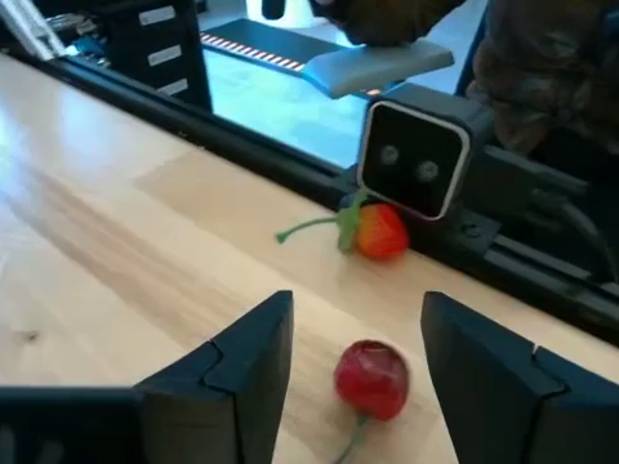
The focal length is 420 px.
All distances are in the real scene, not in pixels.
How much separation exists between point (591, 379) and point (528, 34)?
1.779 ft

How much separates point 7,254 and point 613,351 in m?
0.245

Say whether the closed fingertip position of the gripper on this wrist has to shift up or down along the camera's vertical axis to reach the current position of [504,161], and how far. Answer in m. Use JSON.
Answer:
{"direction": "up", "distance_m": 0.047}

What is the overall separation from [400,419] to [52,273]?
0.147 metres

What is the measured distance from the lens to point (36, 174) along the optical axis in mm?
226

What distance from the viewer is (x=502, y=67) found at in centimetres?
52.1

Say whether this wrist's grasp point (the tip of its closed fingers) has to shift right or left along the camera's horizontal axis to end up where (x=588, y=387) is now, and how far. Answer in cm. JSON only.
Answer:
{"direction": "right", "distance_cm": 2.7}

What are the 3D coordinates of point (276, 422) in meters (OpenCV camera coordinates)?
(-0.007, 0.039, 0.085)

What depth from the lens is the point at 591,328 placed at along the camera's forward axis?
158 millimetres

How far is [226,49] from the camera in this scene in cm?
255.5

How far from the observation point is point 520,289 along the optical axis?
0.554ft

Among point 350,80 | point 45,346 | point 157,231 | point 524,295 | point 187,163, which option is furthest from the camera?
point 350,80

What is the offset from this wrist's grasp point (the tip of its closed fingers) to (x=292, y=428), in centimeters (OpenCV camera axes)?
(-1.9, 4.0, 1.8)

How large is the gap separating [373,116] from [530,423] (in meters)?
0.133

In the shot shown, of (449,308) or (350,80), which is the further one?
(350,80)

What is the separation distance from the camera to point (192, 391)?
0.189 feet

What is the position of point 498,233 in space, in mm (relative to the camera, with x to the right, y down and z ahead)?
(85, 1, 184)

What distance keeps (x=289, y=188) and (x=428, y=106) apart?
89 mm

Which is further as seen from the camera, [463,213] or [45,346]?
[463,213]

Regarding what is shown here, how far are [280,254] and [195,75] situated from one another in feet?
1.515

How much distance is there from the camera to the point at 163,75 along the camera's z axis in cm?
52.8

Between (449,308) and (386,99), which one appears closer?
(449,308)

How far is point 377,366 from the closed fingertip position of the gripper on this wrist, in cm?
2.2

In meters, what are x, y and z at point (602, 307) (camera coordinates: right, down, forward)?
(0.114, 0.029, 0.157)

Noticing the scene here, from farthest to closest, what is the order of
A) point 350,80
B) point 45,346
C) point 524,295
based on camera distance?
point 350,80 > point 524,295 > point 45,346

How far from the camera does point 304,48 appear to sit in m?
2.531

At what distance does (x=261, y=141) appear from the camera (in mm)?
242
